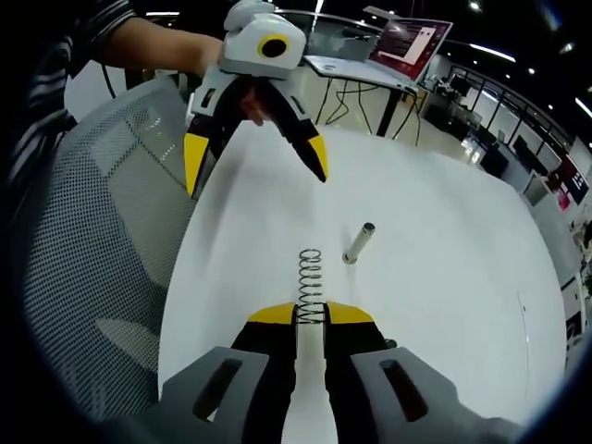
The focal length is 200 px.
depth of the point at (318,242) = 0.22 metres
depth of the point at (374,67) = 0.49 metres
depth of the point at (263,210) = 0.24 metres
depth of the point at (416,252) = 0.23 metres
depth of the point at (381,170) = 0.34 metres
depth of the point at (339,228) = 0.24 metres
the point at (373,326) depth value = 0.08 metres
